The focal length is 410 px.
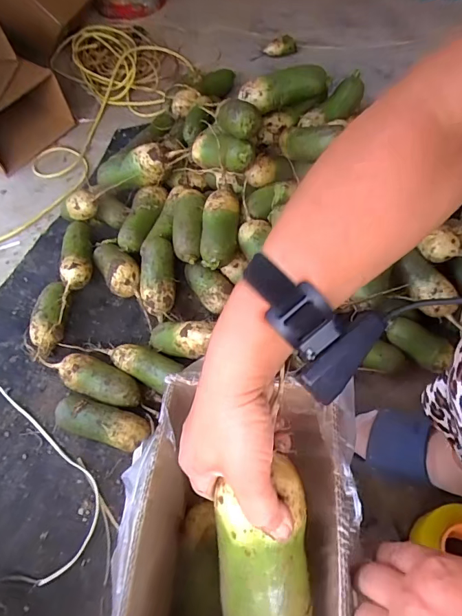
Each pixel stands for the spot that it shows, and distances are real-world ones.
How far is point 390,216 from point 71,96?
1095 mm

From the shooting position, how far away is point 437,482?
1.877 ft

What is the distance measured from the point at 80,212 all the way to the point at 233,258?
33.5 cm

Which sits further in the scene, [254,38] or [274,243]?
[254,38]

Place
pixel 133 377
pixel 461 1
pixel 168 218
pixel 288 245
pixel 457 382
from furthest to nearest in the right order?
pixel 461 1 > pixel 168 218 > pixel 133 377 > pixel 457 382 > pixel 288 245

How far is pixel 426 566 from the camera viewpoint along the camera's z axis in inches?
9.35

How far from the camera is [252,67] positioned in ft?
3.629

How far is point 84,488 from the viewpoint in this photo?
0.638m

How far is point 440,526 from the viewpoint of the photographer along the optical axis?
0.559 meters

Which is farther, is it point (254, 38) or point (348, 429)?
point (254, 38)

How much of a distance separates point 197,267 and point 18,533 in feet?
1.650

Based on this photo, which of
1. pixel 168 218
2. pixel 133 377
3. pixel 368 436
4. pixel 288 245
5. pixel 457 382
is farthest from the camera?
pixel 168 218

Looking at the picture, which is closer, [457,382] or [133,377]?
[457,382]

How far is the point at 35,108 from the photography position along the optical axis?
0.982 meters

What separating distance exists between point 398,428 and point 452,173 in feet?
1.617

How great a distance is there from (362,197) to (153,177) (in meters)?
0.676

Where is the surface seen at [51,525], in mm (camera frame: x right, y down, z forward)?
(-265, 322, 613)

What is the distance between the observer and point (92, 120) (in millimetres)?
1064

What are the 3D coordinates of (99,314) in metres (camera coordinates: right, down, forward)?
(-0.255, 0.013, 0.801)

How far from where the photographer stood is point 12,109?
3.110 ft

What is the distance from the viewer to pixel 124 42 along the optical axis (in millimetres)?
1164

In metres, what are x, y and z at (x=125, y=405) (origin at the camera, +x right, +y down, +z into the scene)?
(-0.172, 0.158, 0.674)

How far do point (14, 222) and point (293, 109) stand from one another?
0.664 metres
